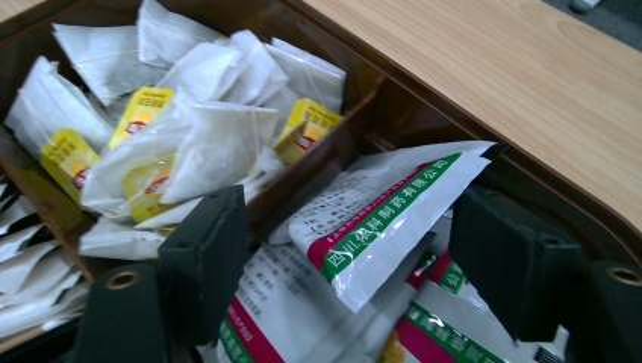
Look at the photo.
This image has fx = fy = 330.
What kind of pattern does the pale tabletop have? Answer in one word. Woodgrain
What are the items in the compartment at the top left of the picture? They are tea bags with yellow tags.
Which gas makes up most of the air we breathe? Nitrogen
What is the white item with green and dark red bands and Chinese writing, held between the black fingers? A sachet
From where this photo was taken, how far away is the point at (47, 52), in cm? 14.4 cm
Let me know the depth of the white sachet at (386, 220). Give it in cm. 10.2 cm
How far is the white sachet at (386, 220) from the point at (47, 52), in cm? 16.2 cm
